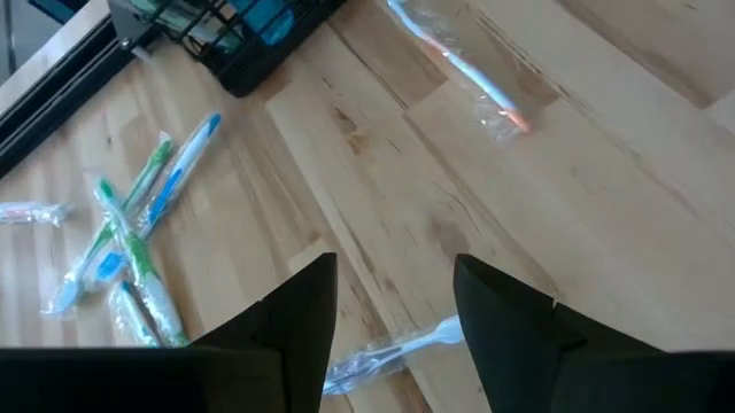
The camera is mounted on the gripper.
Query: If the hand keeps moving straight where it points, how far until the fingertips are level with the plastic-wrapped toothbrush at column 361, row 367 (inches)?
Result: ~3.5 inches
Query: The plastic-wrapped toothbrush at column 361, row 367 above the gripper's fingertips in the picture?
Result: no
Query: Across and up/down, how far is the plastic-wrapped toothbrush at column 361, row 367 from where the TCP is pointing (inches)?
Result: left 0.6 inches and down 4.6 inches
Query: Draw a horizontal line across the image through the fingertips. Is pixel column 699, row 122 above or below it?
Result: above
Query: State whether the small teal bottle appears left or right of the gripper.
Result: left
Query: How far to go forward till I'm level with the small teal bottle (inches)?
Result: ~10.2 inches
